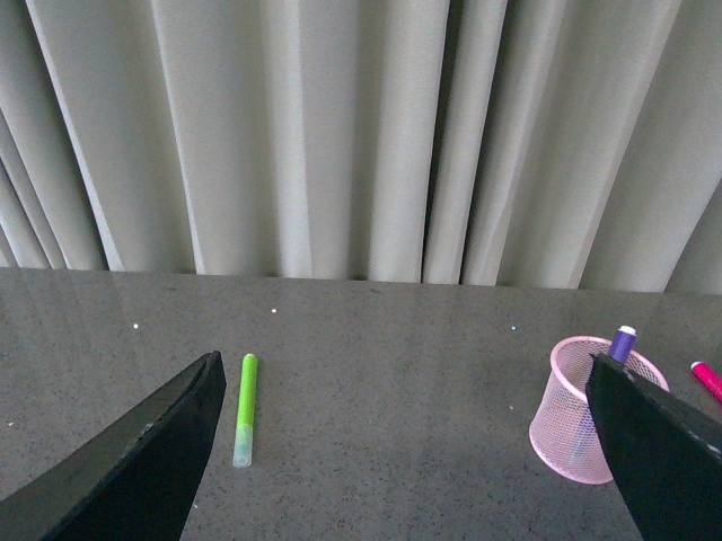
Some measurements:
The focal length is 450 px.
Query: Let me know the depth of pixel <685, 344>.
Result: about 57.7 cm
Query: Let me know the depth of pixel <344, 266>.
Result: about 67.9 cm
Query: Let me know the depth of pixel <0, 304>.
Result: about 57.9 cm
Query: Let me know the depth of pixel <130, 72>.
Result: about 53.3 cm
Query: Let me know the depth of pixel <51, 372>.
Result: about 47.9 cm
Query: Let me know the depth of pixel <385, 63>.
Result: about 52.2 cm
